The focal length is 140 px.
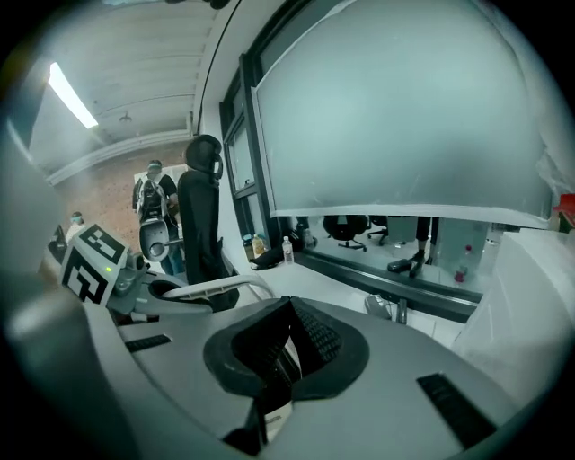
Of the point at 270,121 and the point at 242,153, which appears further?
the point at 242,153

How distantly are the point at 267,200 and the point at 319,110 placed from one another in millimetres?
810

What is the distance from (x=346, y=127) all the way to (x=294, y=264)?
0.957 metres

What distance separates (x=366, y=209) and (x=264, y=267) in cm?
84.8

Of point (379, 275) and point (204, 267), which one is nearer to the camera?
point (204, 267)

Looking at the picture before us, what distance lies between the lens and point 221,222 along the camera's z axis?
1.883m

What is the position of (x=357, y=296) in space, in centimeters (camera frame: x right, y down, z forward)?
(33.9, 33.0, 60.4)

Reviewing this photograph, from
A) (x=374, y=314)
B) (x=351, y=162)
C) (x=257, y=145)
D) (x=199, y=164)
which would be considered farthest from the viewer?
(x=257, y=145)

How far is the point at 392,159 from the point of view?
43.4cm

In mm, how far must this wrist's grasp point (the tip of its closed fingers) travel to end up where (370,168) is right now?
640

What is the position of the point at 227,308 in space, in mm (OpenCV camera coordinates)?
(-306, 386, 582)

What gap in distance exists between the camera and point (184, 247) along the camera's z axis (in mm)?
432

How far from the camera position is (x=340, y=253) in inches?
36.22

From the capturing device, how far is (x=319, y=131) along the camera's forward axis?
25.58 inches

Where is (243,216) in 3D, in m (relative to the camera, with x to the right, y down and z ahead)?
(-0.729, -0.211, 2.049)

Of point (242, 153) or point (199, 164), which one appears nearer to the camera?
point (199, 164)

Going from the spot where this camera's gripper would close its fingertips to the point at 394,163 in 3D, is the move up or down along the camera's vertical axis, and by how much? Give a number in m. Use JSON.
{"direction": "up", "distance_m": 0.324}

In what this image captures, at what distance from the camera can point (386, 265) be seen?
697 millimetres

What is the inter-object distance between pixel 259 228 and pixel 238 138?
1230 millimetres

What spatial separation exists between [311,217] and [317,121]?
65.5cm

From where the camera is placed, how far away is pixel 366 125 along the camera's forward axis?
18.04 inches

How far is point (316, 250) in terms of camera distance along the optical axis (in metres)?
1.083

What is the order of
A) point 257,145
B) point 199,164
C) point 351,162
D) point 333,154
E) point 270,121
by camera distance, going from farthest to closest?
point 257,145, point 270,121, point 333,154, point 351,162, point 199,164

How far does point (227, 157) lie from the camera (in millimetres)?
1746

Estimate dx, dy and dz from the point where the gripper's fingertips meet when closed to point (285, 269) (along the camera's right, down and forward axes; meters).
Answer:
(-0.027, 0.243, 0.909)

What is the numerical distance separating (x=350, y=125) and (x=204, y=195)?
0.733 m

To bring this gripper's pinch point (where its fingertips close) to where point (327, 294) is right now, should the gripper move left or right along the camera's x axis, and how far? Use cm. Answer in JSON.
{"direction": "right", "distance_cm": 20.8}
